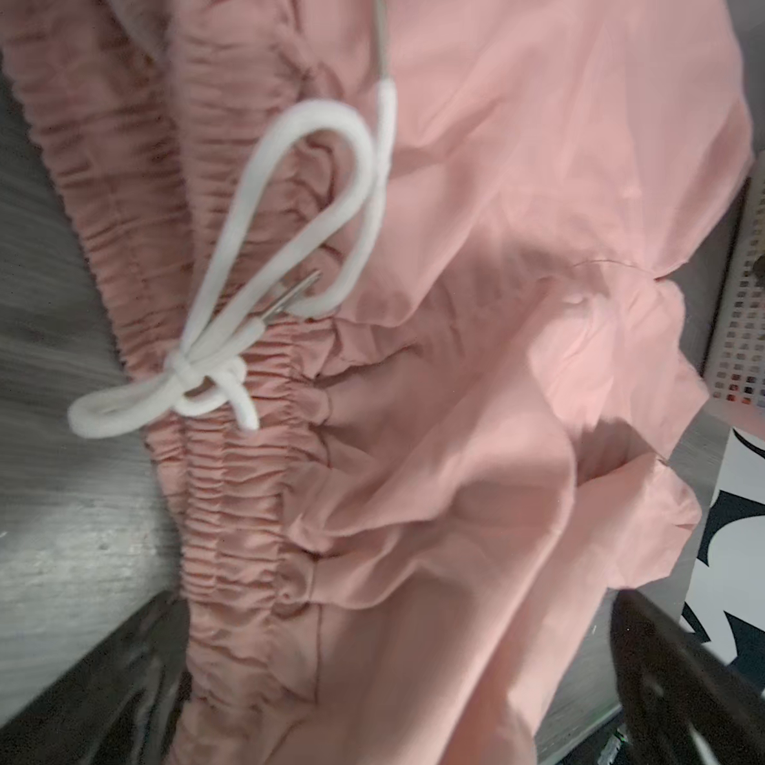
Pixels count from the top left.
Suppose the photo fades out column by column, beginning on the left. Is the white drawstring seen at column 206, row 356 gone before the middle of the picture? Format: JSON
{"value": "yes"}
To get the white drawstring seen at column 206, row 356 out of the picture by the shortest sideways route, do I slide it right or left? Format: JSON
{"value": "left"}
